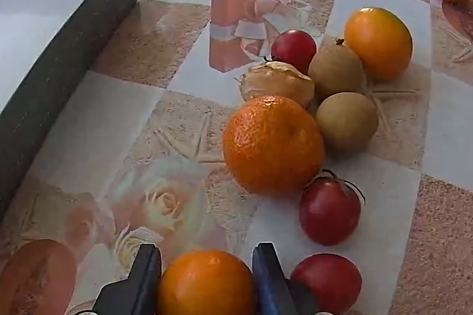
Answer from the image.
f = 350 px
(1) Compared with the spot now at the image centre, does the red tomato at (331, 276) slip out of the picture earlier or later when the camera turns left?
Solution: earlier
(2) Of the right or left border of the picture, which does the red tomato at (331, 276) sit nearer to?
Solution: right
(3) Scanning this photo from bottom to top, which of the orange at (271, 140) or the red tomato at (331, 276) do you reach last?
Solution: the orange
